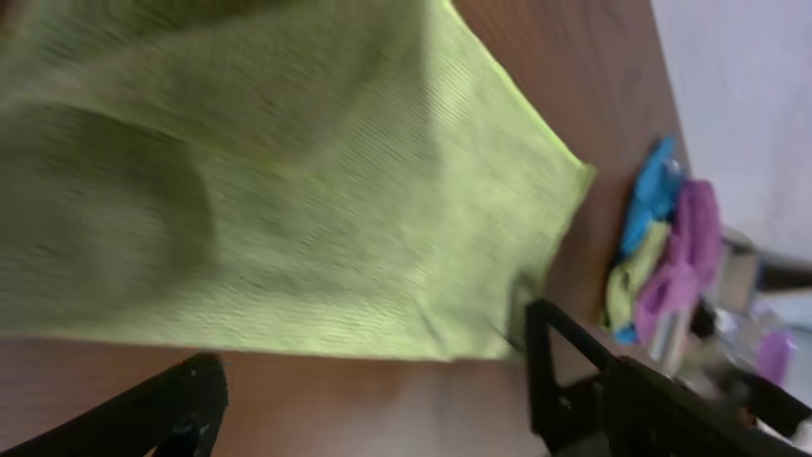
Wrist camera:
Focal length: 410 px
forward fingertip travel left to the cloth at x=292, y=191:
8 centimeters
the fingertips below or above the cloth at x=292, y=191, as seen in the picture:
below
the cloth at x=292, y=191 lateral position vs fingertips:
left by 4 centimeters
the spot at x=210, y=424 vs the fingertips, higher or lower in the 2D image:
lower
